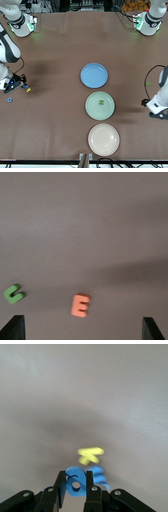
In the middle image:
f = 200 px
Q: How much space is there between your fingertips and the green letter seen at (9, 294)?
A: approximately 177 mm
